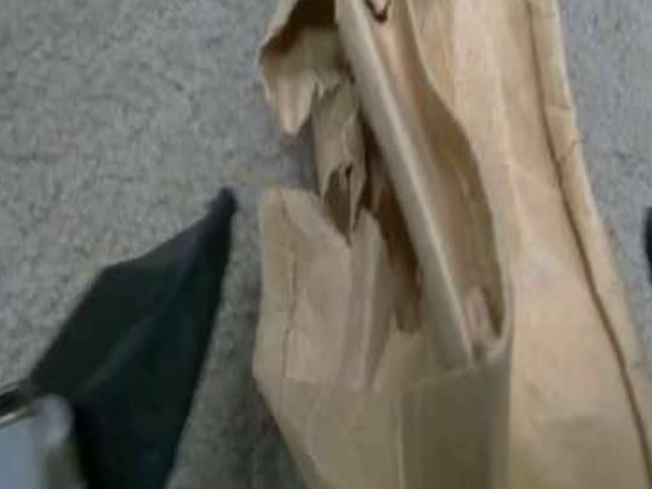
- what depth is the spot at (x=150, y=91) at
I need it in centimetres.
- Around 16.2 centimetres.
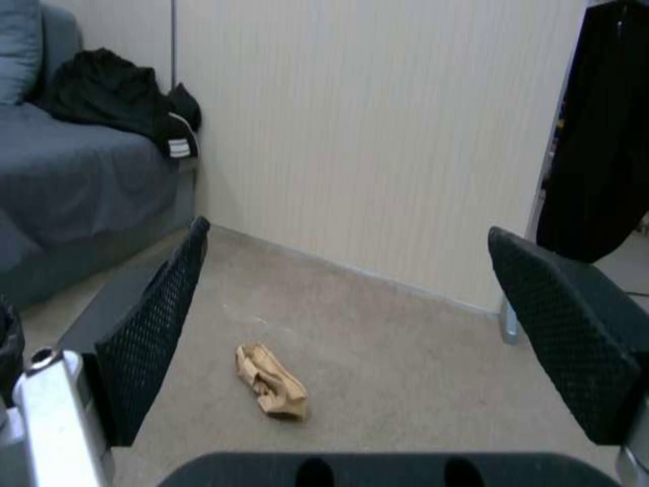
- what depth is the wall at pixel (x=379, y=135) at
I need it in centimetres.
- Around 111.5 centimetres.
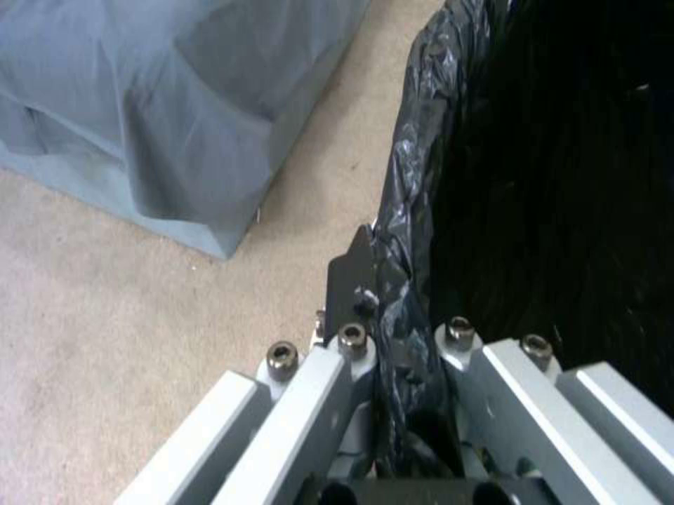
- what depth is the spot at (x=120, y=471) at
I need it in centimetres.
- Around 44.7 centimetres.
